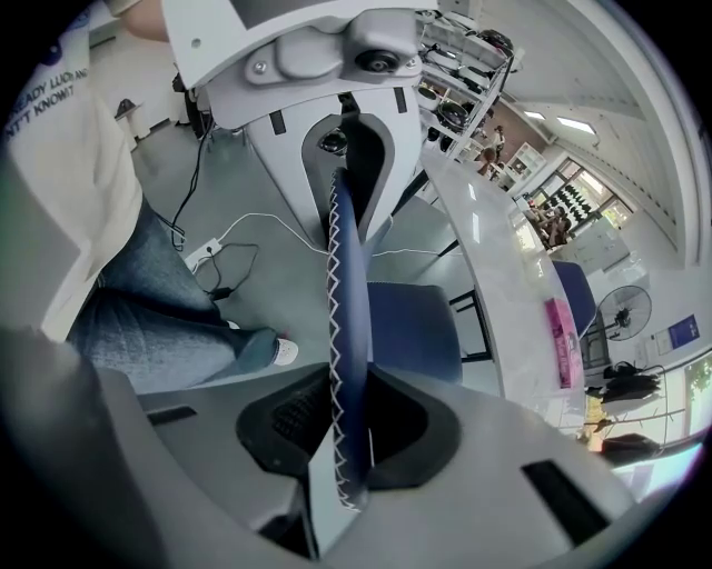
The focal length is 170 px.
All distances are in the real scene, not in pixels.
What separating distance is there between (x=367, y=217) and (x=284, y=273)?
93.7 centimetres

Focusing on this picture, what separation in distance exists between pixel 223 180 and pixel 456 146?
2.08m

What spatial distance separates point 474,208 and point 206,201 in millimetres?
1684

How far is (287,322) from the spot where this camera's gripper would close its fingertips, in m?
0.84

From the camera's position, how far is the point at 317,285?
0.98m

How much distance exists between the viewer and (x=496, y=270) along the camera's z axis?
29.0 centimetres

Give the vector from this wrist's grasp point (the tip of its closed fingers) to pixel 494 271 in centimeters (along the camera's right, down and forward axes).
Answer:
(28.9, -7.7, 17.9)

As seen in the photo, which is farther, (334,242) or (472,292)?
(472,292)

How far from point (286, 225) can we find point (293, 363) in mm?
891

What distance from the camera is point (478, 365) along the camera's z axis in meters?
1.00

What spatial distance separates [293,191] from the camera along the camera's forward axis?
0.09 metres

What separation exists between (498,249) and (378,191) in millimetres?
403

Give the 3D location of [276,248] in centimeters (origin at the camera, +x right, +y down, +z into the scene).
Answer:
(-50.7, -22.5, 100.5)

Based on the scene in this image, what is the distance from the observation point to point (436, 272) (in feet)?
4.11

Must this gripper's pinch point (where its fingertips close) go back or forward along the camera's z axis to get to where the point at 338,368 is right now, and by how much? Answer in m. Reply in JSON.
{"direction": "back", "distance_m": 0.024}

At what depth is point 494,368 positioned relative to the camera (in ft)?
3.35

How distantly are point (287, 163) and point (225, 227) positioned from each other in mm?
1265

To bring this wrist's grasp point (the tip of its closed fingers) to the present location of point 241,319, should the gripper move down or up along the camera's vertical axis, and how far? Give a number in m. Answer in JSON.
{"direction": "down", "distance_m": 0.139}

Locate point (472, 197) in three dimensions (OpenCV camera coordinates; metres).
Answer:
(0.363, -0.269, 0.430)

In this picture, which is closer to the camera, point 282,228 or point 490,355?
point 490,355

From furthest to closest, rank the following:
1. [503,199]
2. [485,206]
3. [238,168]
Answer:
1. [238,168]
2. [503,199]
3. [485,206]

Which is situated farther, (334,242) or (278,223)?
(278,223)

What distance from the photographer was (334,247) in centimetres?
10.9

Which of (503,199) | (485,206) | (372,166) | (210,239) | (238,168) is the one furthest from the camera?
(238,168)

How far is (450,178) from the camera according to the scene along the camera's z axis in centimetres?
44.3

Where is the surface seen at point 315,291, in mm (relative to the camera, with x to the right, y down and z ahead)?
(-236, 48, 963)

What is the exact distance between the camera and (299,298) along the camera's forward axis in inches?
36.33
